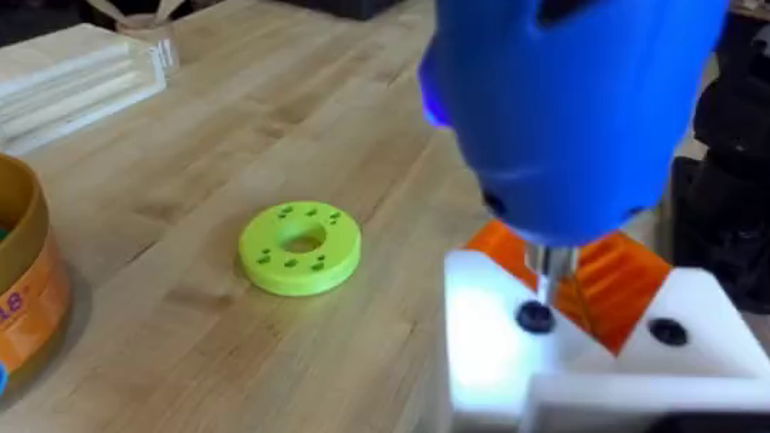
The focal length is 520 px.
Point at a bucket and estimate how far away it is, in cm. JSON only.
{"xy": [9, 289], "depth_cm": 26.1}
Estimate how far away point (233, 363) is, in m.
0.323
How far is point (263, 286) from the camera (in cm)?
36.9
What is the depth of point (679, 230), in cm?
45.7
